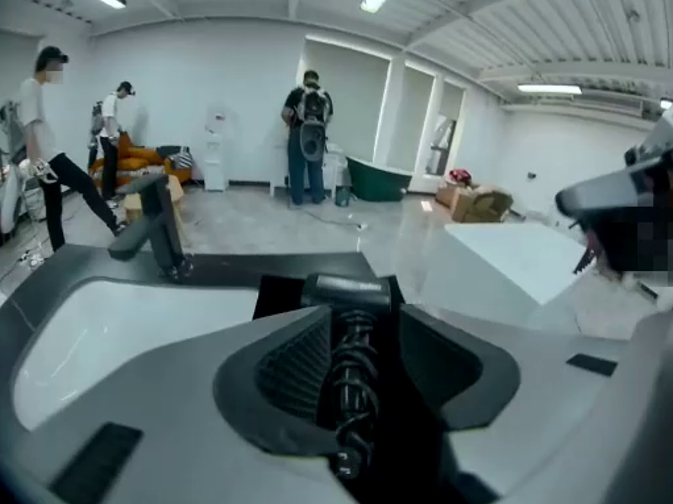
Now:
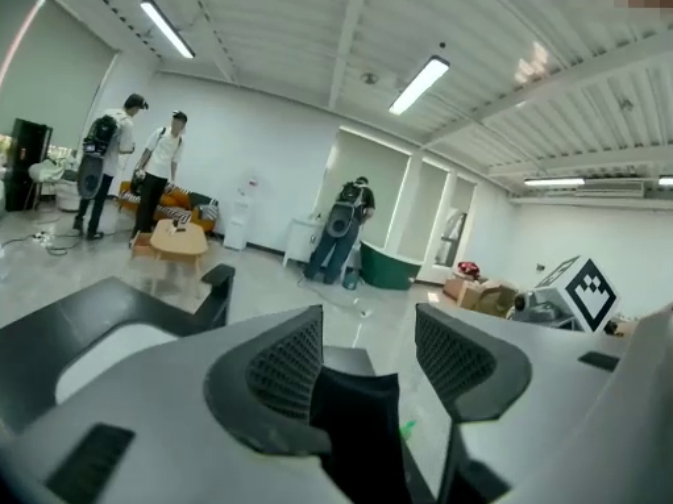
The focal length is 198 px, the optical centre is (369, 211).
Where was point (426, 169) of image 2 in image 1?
[409, 74]
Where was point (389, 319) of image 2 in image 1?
[385, 229]
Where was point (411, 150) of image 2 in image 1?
[391, 54]
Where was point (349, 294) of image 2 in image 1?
[343, 211]
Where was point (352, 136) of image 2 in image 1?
[321, 45]
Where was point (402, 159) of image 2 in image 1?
[382, 65]
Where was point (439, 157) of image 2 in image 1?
[423, 60]
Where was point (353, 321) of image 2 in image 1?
[351, 236]
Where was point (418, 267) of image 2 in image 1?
[409, 178]
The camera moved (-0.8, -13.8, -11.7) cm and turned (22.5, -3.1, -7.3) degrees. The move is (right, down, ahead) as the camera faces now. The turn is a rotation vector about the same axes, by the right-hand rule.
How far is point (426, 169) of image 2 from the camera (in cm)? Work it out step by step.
Same point in image 1: (409, 74)
Lens distortion: too large to triangulate
Depth by eye ≈ 413.5 cm
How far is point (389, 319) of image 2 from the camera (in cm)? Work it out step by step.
Same point in image 1: (385, 229)
Lens distortion: too large to triangulate
Depth by eye ≈ 228.7 cm
